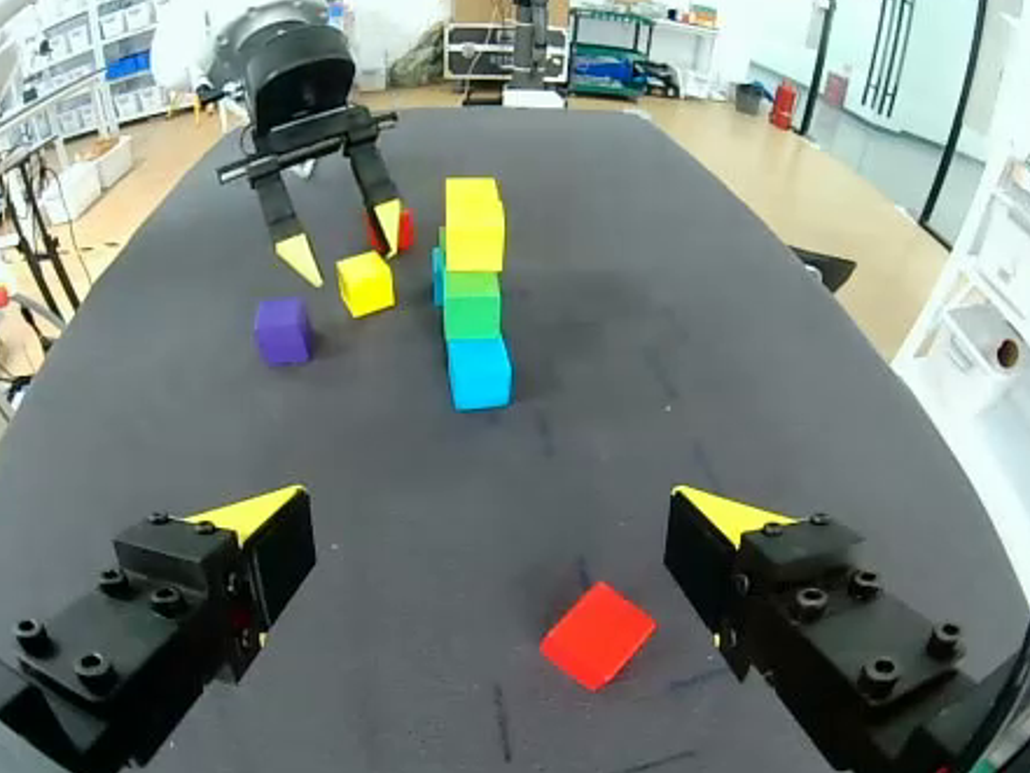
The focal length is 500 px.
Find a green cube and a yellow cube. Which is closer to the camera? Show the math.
Green cube: at (470, 297), depth ≈ 26.0 cm
Yellow cube: at (365, 281), depth ≈ 31.6 cm
Depths: 26.0 < 31.6
Closer to the camera: green cube
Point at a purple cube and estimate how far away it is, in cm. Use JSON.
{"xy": [283, 325], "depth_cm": 27.2}
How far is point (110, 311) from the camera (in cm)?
31.5
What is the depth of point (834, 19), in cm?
315.4
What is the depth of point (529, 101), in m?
2.438
